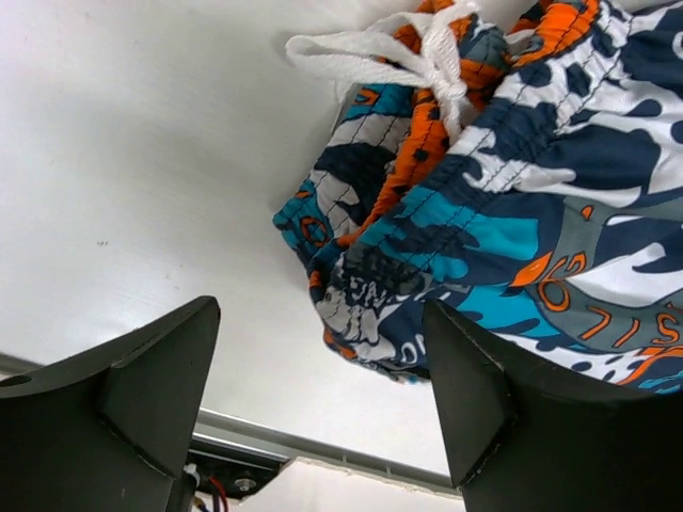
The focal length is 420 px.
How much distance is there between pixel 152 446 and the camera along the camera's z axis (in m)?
0.098

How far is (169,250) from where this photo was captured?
229 mm

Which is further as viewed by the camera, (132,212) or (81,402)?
(132,212)

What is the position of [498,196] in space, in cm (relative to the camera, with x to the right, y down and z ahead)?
(6.0, -2.3, 15.2)

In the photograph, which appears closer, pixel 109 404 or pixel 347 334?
pixel 109 404

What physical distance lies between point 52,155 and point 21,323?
137mm

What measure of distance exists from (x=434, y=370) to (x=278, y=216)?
109 mm

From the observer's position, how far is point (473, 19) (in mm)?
151

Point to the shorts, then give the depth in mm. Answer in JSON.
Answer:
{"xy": [512, 213], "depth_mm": 155}

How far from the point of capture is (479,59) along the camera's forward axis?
15.4cm

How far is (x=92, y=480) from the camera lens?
7.5 centimetres

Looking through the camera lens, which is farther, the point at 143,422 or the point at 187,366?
the point at 187,366

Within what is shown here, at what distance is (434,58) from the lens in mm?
155

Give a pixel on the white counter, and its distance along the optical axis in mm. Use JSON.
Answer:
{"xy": [139, 160], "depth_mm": 193}

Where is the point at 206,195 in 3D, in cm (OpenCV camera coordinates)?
(-6.2, -3.2, 20.6)

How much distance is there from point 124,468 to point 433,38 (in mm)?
162

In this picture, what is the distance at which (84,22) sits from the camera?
0.514 feet

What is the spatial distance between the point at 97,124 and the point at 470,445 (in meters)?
0.190

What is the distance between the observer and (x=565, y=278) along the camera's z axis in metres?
0.188
